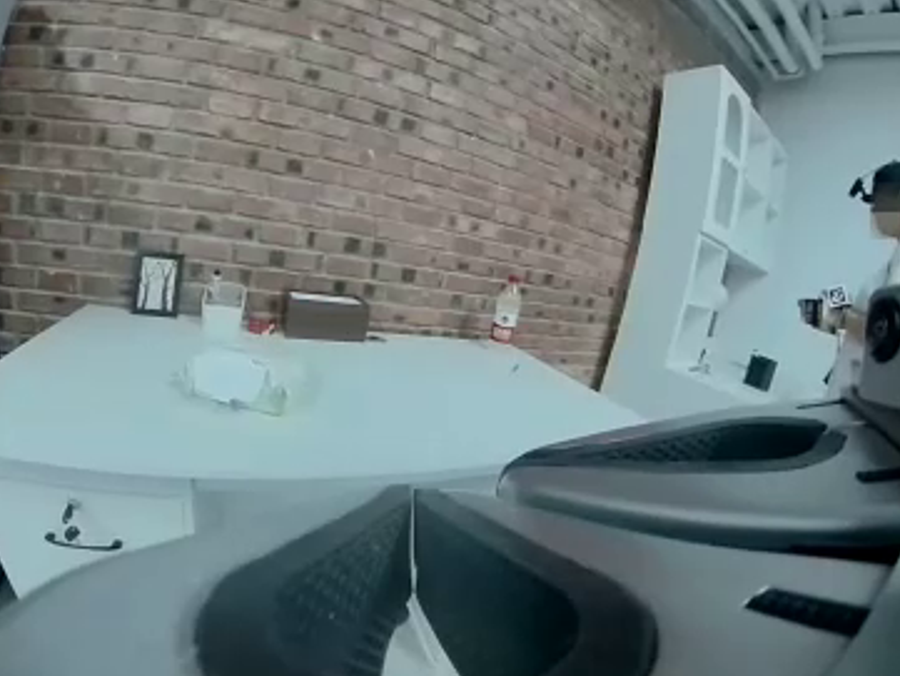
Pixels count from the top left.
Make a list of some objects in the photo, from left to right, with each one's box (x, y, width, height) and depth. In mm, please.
black picture frame: [132, 252, 52, 65]; 786 mm
brown box: [282, 292, 87, 50]; 844 mm
white bottle: [491, 274, 30, 70]; 1020 mm
white shelf: [668, 304, 48, 63]; 1225 mm
white shelf: [686, 234, 42, 75]; 1185 mm
white shelf: [711, 157, 29, 75]; 1145 mm
white shelf: [720, 92, 28, 68]; 1094 mm

